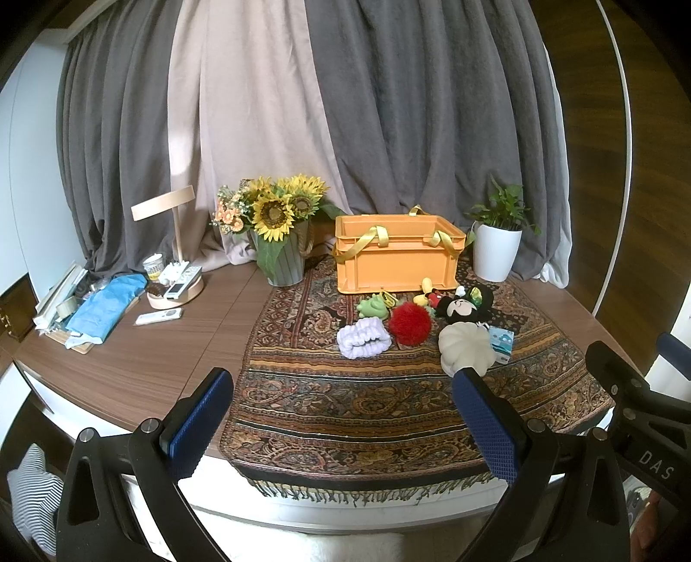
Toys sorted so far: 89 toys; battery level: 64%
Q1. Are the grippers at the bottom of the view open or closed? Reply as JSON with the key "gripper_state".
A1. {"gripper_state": "open"}

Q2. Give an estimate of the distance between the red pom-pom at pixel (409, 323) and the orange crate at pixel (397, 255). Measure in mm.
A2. 187

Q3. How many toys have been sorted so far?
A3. So far, 89 toys have been sorted.

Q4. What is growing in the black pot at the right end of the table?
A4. The pot is white rather than black, and a leafy green plant is growing in it.

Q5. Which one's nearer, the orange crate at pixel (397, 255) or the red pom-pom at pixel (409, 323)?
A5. red pom-pom

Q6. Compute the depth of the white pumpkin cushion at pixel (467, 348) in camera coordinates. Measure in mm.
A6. 367

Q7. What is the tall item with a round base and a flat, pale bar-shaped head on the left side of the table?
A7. It is a desk lamp.

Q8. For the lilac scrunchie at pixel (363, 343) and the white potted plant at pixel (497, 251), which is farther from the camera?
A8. white potted plant

